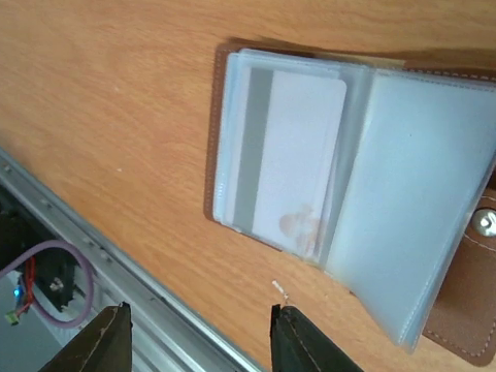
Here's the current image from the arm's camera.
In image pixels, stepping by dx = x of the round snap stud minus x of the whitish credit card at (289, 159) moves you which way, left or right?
right
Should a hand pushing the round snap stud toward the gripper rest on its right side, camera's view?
yes
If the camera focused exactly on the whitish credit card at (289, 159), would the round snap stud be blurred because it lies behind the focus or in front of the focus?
in front of the focus
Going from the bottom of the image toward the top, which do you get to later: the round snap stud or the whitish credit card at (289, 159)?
the whitish credit card
